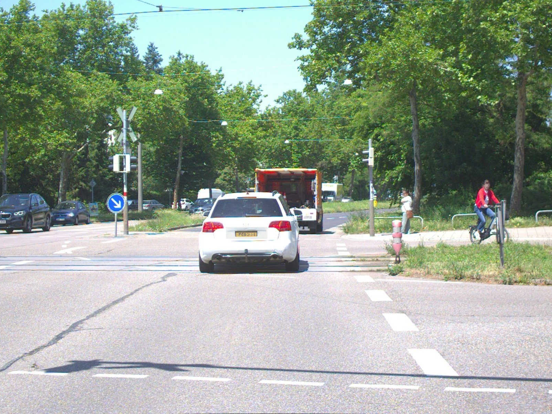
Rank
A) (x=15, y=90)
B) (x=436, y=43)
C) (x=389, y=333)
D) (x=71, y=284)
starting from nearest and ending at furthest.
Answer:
(x=389, y=333), (x=71, y=284), (x=436, y=43), (x=15, y=90)

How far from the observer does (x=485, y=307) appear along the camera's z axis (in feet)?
46.2

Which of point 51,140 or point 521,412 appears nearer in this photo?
point 521,412

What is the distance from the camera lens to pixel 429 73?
43640mm

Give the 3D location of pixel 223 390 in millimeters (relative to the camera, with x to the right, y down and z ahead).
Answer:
(-381, 1326, 8593)

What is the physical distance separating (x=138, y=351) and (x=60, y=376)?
139 centimetres

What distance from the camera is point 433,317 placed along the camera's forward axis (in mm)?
13022

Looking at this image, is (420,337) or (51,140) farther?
(51,140)

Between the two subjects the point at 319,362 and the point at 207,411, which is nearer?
the point at 207,411

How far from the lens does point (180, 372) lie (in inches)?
375

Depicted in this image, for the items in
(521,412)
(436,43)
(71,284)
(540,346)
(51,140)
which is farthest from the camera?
(51,140)

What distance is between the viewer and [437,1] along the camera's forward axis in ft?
149

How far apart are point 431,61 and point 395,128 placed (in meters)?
16.1

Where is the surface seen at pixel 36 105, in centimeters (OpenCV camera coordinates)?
(-1409, -590, 6920)

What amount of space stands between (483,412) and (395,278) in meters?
11.0

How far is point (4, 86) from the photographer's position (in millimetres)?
65756

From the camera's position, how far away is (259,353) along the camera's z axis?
10.4 meters

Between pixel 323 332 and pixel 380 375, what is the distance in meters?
2.63

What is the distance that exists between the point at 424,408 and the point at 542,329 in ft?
14.2

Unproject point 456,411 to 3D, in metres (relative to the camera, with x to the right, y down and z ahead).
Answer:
(1.20, 1.35, 7.90)

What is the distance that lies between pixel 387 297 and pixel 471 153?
1675 inches

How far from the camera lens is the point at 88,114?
258 ft

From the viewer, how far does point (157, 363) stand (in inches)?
393
